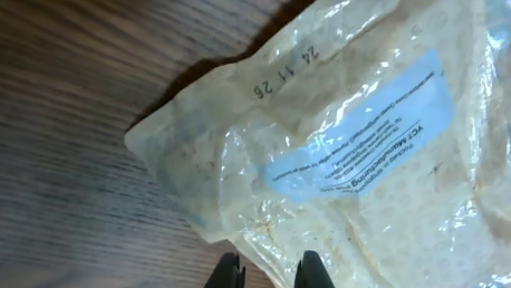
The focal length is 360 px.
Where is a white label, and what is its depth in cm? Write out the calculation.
Position in the image: (336, 168)
Endpoints: (288, 197), (448, 86)
Size in pixels = √((448 − 288)² + (197 − 86)²) = 195 px
Real size ≈ 7.1 cm
Distance = focal length × real size / size in pixels = 360 × 7.1 / 195 = 13.1 cm
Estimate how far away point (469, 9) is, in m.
0.125
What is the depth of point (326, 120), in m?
0.121
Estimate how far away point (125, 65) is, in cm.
12.8
